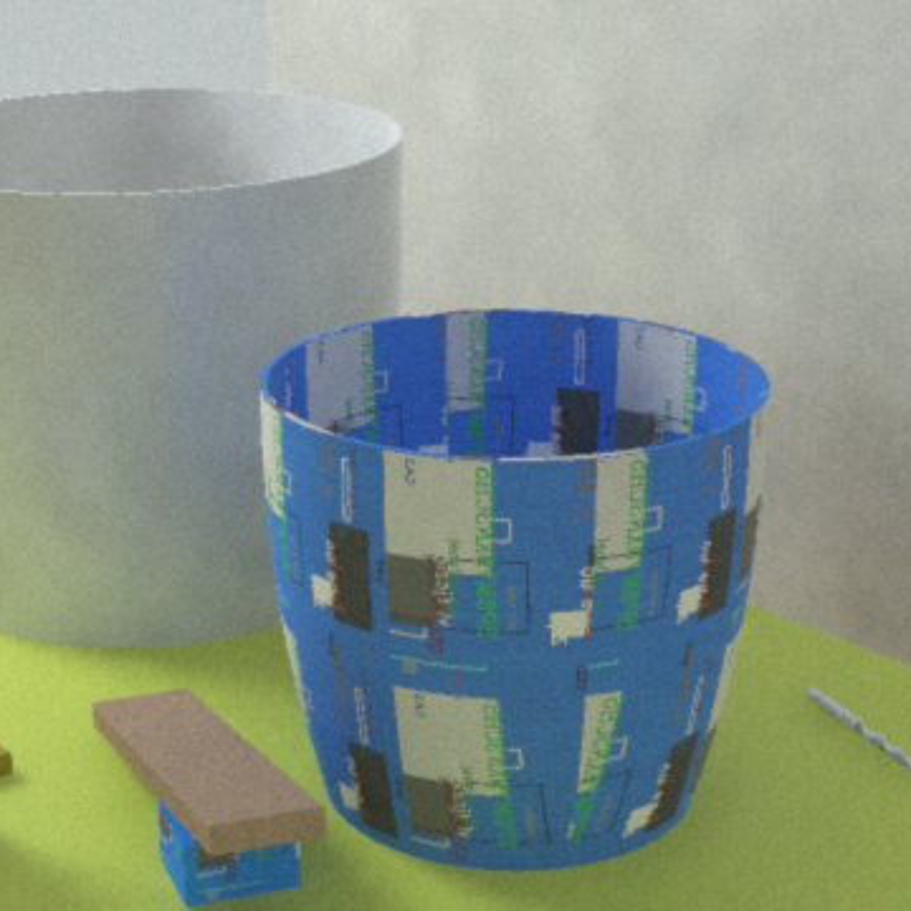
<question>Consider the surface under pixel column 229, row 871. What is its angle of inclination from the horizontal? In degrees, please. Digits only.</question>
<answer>90</answer>
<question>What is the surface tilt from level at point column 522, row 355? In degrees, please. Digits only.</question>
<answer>89</answer>
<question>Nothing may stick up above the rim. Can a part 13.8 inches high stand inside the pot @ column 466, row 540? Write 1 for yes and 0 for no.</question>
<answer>0</answer>
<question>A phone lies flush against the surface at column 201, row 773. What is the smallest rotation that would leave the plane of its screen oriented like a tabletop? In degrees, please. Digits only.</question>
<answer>12</answer>
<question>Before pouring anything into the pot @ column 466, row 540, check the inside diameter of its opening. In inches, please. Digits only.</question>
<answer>7.3</answer>
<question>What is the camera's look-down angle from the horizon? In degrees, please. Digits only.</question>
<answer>19</answer>
